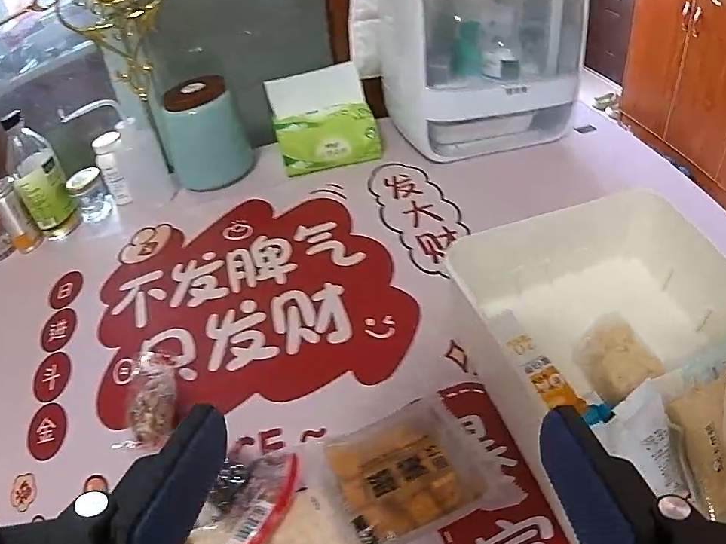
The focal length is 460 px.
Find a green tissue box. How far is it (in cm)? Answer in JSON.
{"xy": [324, 132], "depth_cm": 55.8}
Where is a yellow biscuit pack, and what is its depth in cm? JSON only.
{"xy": [403, 475], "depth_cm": 27.5}
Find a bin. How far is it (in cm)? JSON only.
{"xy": [569, 230], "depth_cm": 38.9}
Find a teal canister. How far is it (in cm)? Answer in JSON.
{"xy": [203, 132], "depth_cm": 52.5}
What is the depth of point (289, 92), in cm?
56.6
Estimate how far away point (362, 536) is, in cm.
25.3
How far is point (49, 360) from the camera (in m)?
0.406
